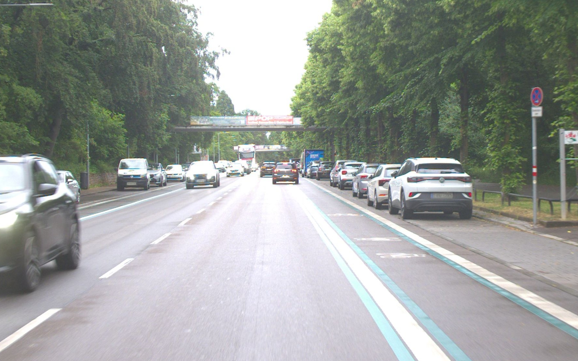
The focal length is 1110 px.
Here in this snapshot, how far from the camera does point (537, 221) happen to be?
25.7m

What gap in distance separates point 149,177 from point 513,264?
52612mm

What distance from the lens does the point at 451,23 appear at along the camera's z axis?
34.0 m

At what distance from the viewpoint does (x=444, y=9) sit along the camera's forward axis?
3381 centimetres

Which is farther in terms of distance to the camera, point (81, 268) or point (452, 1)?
point (452, 1)

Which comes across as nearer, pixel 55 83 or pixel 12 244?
pixel 12 244

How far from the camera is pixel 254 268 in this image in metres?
15.8

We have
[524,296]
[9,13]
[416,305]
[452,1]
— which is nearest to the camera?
[416,305]

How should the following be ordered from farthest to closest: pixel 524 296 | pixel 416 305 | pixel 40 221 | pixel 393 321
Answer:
1. pixel 40 221
2. pixel 524 296
3. pixel 416 305
4. pixel 393 321

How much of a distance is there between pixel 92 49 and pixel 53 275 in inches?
1986

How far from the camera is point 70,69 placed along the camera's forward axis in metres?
54.8

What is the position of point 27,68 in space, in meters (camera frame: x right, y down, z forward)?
(-13.79, -5.86, 58.56)

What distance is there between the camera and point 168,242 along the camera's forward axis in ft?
67.8

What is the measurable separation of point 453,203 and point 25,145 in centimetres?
3311

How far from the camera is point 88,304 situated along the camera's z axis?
1179 centimetres

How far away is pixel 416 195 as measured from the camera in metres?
28.4

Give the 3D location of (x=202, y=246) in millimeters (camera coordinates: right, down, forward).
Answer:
(-1564, 1183, 20105)

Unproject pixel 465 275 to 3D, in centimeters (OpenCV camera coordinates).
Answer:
(236, 126, 1481)

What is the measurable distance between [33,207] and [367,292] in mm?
4153

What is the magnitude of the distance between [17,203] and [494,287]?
5.87m

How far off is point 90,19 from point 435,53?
2129 centimetres

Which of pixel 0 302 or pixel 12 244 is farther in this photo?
pixel 12 244

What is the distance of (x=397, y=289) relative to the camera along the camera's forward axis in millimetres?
13199
